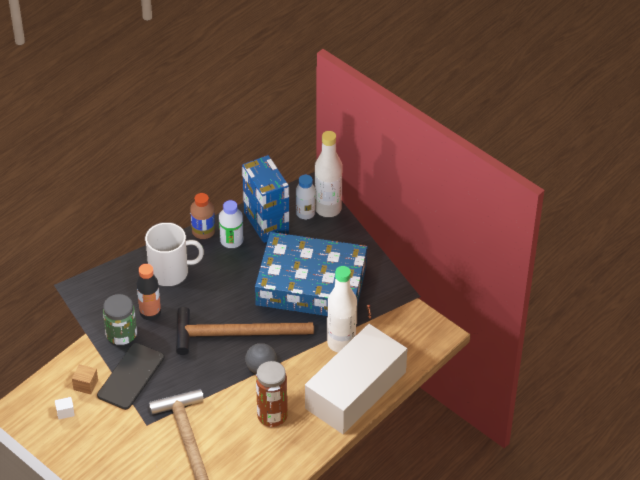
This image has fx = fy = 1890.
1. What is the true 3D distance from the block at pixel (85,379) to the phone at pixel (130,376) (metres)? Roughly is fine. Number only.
0.1
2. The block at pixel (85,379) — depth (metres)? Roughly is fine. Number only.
3.9
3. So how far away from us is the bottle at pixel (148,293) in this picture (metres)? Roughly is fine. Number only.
4.0
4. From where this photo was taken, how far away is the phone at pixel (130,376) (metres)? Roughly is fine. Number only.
3.9
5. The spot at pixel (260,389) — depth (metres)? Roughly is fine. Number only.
3.8
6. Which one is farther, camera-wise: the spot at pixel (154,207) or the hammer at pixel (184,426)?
spot at pixel (154,207)
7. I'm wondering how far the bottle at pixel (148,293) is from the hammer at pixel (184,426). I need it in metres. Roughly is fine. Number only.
0.3
